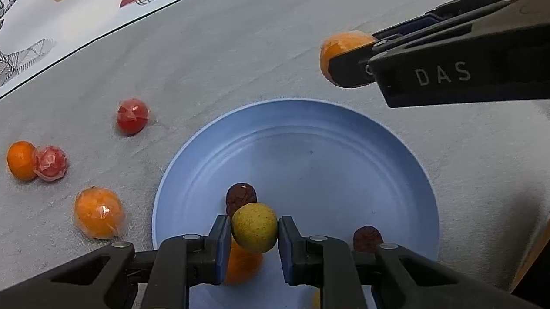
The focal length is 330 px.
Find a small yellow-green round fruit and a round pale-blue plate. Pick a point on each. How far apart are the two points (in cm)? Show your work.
Small yellow-green round fruit: pixel (255, 222), depth ≈ 13.9 cm
Round pale-blue plate: pixel (322, 163), depth ≈ 26.1 cm
Difference in the image plane ≈ 5.7 cm
Depth difference = 26.1 − 13.9 = 12.2 cm
Straight-line distance = √(difference in the image plane² + depth difference²) = √(5.7² + 12.2²) = 13.5 cm
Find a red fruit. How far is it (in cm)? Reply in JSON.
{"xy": [49, 159], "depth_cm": 24.4}
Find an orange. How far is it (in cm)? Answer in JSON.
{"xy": [20, 153], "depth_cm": 23.8}
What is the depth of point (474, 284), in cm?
6.5
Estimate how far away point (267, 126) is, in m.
0.274
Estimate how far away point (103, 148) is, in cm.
28.1
